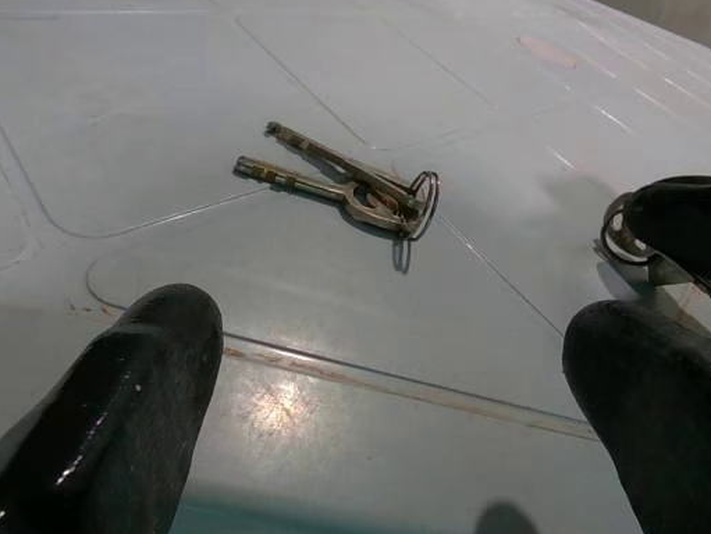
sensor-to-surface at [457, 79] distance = 299 millimeters
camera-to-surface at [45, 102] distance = 157 millimeters
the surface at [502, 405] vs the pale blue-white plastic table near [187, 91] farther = The pale blue-white plastic table near [187, 91]
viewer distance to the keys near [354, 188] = 173 millimeters
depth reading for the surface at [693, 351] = 72 millimeters
